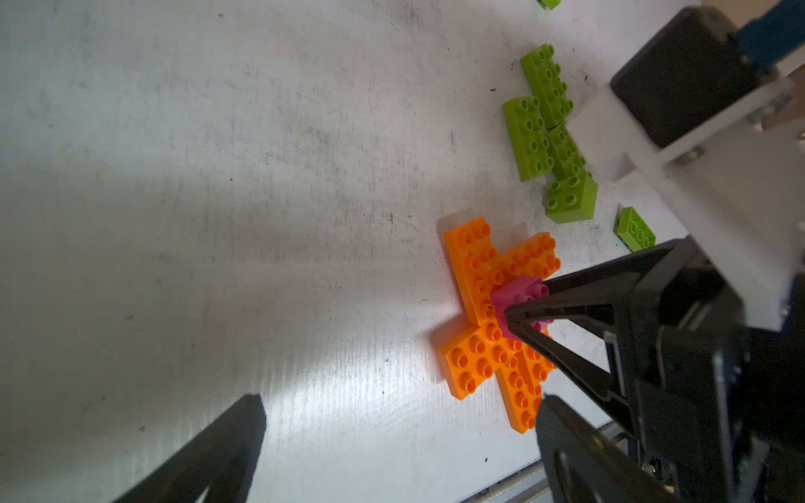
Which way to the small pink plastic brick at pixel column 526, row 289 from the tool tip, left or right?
right
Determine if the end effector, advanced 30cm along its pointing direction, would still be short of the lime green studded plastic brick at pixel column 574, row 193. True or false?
False.
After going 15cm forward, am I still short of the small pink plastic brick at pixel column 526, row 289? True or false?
False.
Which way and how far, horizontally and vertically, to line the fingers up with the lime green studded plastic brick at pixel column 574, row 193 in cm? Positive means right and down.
[14.7, -2.2]
